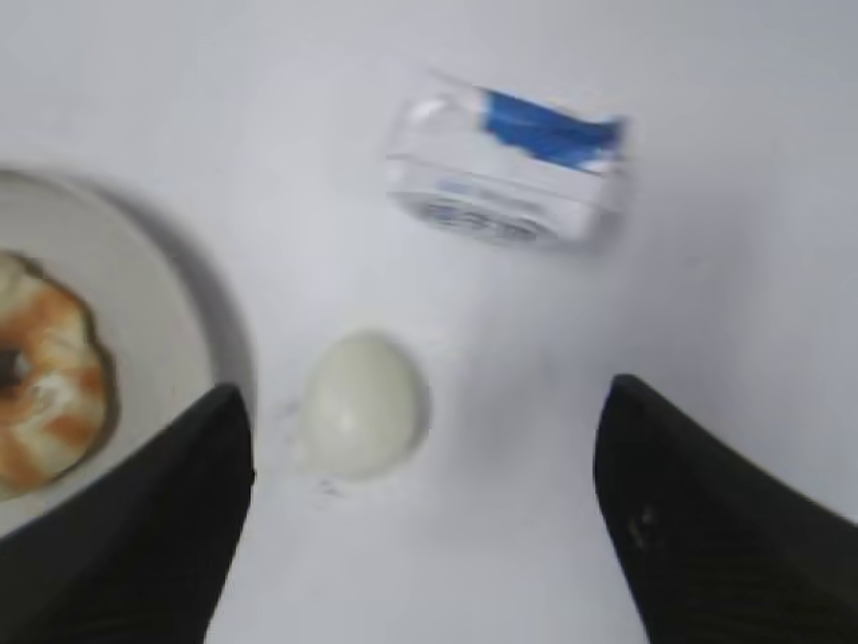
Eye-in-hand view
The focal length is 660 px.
Along the approach direction, how far must the gripper still advance to reach the pale egg at [361, 403]? (in meters) Leave out the unit.
0.117
how much to nudge the hand left or right for the pale egg at [361, 403]
(in meters) Leave out the unit. Use signs: + is right.
-0.023
